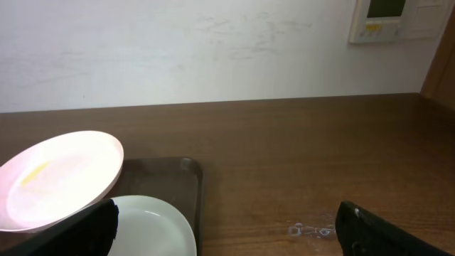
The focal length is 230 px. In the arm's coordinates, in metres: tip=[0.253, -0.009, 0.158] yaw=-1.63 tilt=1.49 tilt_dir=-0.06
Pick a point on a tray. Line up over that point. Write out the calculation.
Tray: at (178, 180)
Where the gripper would land: below the picture
Offset right in the picture ≈ -0.081 m
Offset up in the picture ≈ 0.205 m
Picture right, in the arm's axes = (cos(yaw), sin(yaw)) = (cos(-1.63), sin(-1.63)) = (-0.059, -0.998)
Picture up, in the arm's axes = (-sin(yaw), cos(yaw)) = (0.998, -0.059)
Move = offset right * picture right + offset up * picture up = -0.081 * (-0.059, -0.998) + 0.205 * (0.998, -0.059) = (0.209, 0.069) m
Target = tip + move = (0.253, -0.009) + (0.209, 0.069) = (0.462, 0.060) m
Distance to move = sqrt(0.209^2 + 0.069^2) = 0.220 m
Already lined up (within 0.02 m)? 0.220 >= 0.02, so no
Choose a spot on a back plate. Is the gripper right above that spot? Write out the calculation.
Back plate: at (60, 178)
Where the gripper would land: below the picture
Offset right in the picture ≈ -0.275 m
Offset up in the picture ≈ 0.214 m
Picture right, in the arm's axes = (cos(yaw), sin(yaw)) = (cos(-1.63), sin(-1.63)) = (-0.059, -0.998)
Picture up, in the arm's axes = (-sin(yaw), cos(yaw)) = (0.998, -0.059)
Move = offset right * picture right + offset up * picture up = -0.275 * (-0.059, -0.998) + 0.214 * (0.998, -0.059) = (0.230, 0.262) m
Target = tip + move = (0.253, -0.009) + (0.230, 0.262) = (0.483, 0.253) m
Distance to move = sqrt(0.230^2 + 0.262^2) = 0.349 m
Lined up (within 0.02 m)? 0.349 >= 0.02, so no
